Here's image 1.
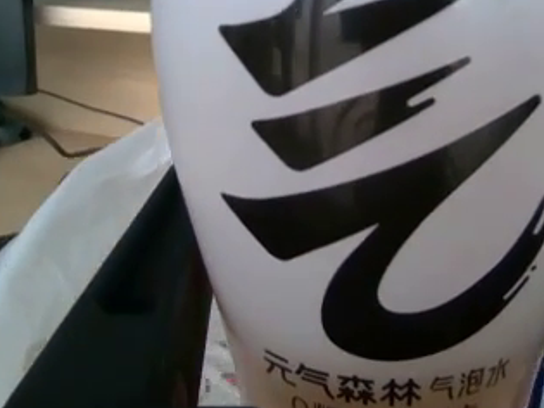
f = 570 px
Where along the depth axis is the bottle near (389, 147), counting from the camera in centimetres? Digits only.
6.5
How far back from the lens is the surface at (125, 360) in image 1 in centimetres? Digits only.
7.6
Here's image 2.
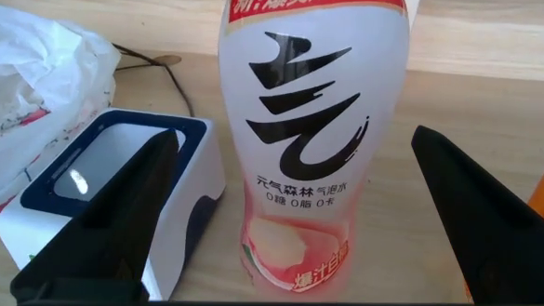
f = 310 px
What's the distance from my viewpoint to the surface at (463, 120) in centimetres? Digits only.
34.3
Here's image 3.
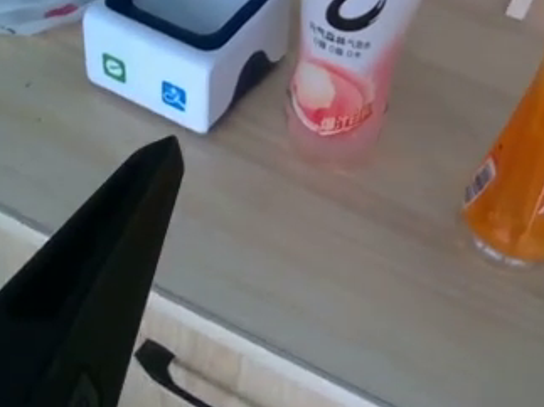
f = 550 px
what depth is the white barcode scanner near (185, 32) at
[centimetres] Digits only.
35.1
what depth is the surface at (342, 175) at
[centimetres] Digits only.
36.9
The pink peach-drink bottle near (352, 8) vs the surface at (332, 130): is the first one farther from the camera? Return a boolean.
False
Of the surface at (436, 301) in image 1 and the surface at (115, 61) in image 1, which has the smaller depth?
surface at (436, 301) in image 1
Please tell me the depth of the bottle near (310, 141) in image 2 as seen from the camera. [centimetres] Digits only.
9.8
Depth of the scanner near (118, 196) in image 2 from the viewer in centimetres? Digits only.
8.4
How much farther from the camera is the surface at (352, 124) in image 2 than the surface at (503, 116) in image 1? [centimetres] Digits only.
3.3
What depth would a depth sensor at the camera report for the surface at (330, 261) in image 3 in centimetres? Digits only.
33.0
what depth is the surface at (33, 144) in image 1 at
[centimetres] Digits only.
70.8
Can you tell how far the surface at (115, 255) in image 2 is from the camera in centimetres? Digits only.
7.3
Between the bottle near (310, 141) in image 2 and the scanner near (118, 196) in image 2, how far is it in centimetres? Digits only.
5.8
